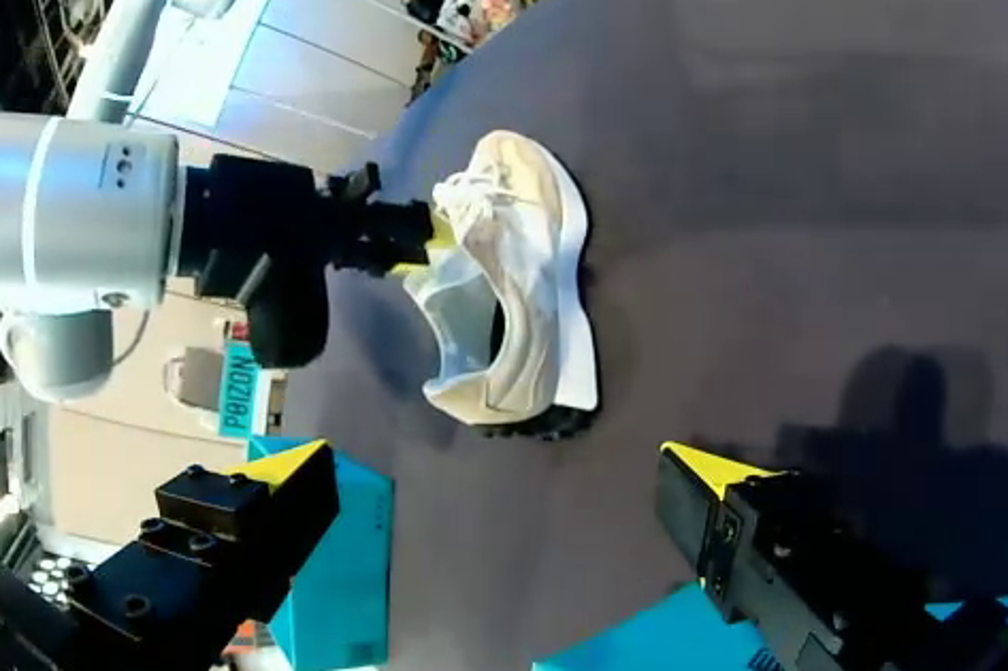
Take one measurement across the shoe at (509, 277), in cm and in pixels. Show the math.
Actual size ≈ 13.9 cm
Edges: (403, 284), (576, 274)
Size in pixels = √((576 − 403)² + (284 − 274)²) = 173 px
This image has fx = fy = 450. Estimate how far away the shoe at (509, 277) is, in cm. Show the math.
Distance = focal length × actual size ÷ size in pixels = 450 × 13.9 ÷ 173 = 36.2 cm
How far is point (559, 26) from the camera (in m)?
0.488
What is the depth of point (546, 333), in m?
0.323
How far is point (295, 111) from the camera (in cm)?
218.1
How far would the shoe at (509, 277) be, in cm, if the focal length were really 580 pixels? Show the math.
Distance = focal length × actual size ÷ size in pixels = 580 × 13.9 ÷ 173 = 46.6 cm
